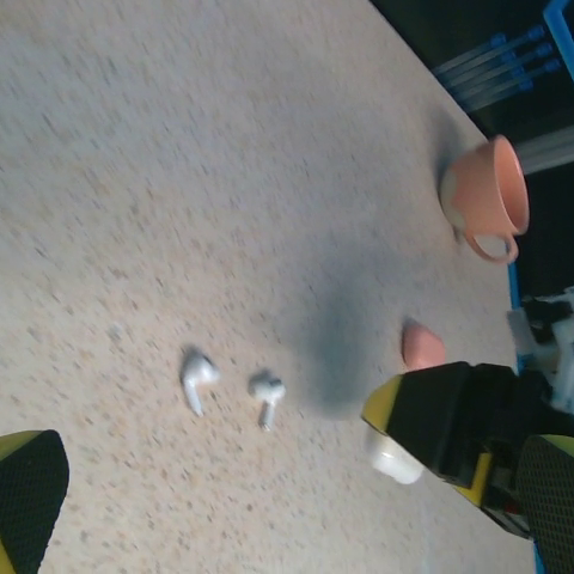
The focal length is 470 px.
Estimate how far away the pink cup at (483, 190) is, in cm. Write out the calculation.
True span: about 13.4 cm
Edges: (464, 154), (517, 253)
Span in the image = sqrt((517 - 464)^2 + (253 - 154)^2) = 112 px
Distance from the camera = focal length * true span / span in the image = 470 * 13.4 / 112 = 56.2 cm
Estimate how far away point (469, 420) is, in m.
0.238
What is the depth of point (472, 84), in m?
0.665
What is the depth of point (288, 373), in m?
0.332
